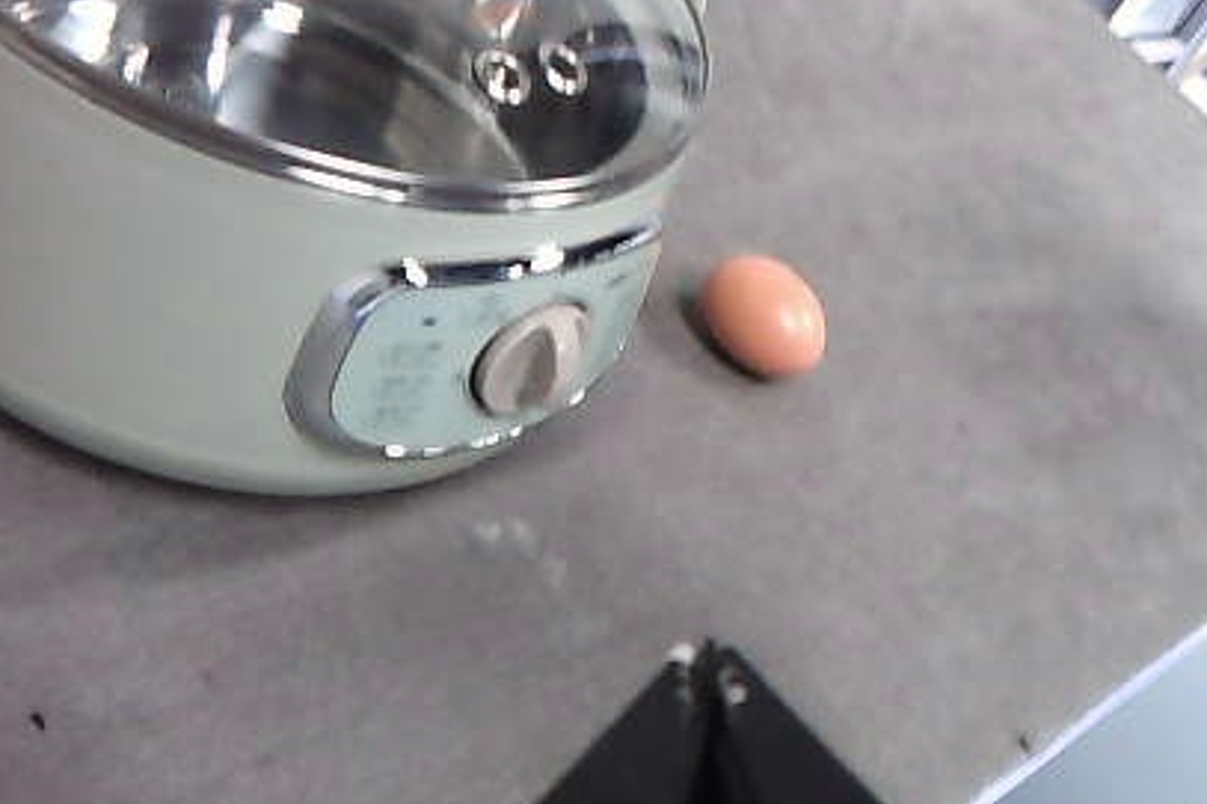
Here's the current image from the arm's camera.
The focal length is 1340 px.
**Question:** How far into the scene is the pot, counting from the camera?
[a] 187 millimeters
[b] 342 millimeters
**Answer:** b

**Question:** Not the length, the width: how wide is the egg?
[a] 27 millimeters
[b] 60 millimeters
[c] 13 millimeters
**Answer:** b

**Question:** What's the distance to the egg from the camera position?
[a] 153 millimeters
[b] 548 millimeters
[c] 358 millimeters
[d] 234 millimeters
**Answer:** b

